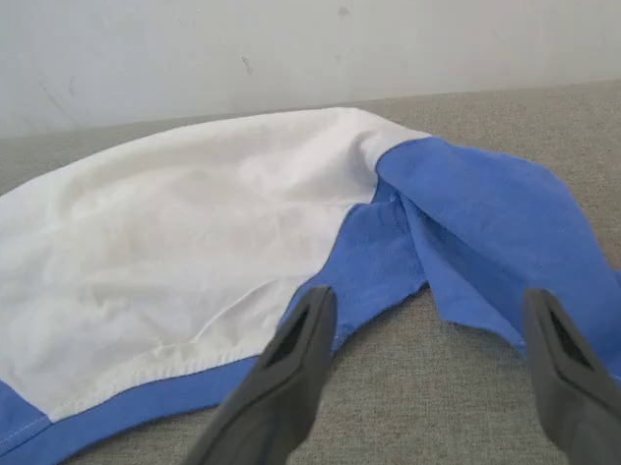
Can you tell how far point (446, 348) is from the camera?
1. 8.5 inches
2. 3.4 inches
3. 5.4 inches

1. 8.5 inches

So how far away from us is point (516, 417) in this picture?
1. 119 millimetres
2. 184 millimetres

2. 184 millimetres

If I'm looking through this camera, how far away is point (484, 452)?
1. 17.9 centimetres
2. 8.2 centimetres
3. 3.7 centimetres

1. 17.9 centimetres

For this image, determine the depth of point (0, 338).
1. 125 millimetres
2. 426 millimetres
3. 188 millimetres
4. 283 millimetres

4. 283 millimetres

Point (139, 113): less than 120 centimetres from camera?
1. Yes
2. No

1. Yes

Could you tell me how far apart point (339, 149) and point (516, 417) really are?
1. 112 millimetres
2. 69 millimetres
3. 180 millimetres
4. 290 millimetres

3. 180 millimetres

